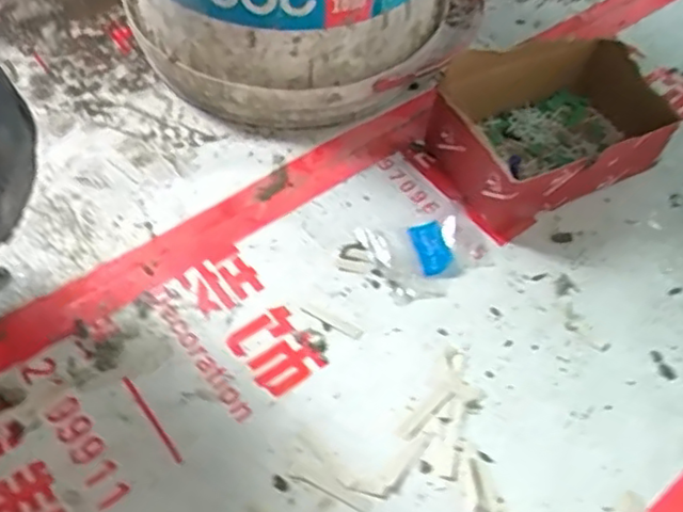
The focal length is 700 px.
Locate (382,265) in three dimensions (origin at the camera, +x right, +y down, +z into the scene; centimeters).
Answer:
(3.4, 0.7, 57.3)

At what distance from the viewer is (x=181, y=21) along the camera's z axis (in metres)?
0.600

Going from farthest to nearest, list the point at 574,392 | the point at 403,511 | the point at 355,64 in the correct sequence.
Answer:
the point at 355,64 > the point at 574,392 > the point at 403,511

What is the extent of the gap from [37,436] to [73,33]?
0.432 m

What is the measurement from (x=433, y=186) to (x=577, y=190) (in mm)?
127

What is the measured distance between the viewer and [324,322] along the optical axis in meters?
0.539

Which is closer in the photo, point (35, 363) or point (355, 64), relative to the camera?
point (35, 363)

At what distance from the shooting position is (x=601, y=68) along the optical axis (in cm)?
64.6

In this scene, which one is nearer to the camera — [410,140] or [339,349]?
[339,349]

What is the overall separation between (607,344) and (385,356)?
6.92 inches

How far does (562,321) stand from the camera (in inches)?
22.00

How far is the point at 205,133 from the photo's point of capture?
2.125ft

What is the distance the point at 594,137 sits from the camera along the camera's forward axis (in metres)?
0.677

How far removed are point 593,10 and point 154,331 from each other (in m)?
0.618

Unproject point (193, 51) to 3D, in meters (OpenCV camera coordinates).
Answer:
(-0.131, -0.181, 0.620)

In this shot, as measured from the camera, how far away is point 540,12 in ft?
2.692

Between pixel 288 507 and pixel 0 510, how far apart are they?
0.603 ft

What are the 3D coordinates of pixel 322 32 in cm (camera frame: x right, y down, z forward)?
(-1.6, -18.5, 57.9)

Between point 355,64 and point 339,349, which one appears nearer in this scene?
point 339,349

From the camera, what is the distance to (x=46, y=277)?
1.793 ft

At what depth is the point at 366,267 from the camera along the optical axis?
1.880 ft

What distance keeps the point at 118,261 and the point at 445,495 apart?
1.005 ft

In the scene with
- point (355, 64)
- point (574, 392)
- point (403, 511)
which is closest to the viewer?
point (403, 511)
